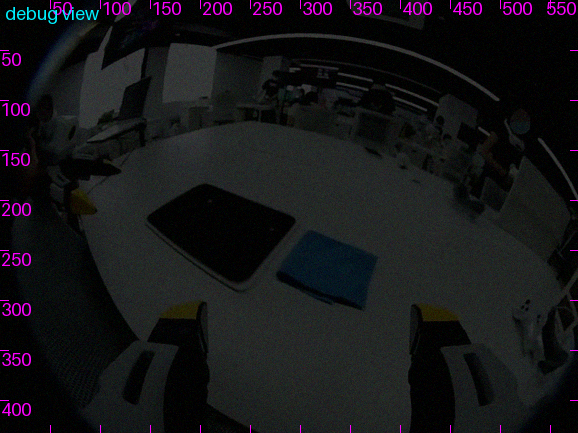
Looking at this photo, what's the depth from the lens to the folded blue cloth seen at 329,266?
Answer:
23.4 cm
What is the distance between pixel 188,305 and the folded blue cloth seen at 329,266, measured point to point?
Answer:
17.7 cm
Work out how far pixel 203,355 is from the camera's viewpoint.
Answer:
6.4 cm
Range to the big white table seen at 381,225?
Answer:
35.1 cm
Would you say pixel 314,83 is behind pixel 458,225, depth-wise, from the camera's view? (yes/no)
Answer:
Yes
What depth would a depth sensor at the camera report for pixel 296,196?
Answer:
38.6 cm
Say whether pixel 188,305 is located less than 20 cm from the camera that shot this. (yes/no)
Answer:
Yes
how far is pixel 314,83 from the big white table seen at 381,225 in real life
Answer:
301.0 cm
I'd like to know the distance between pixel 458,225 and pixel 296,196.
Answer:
49.1 cm
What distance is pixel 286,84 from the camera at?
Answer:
324.8 cm
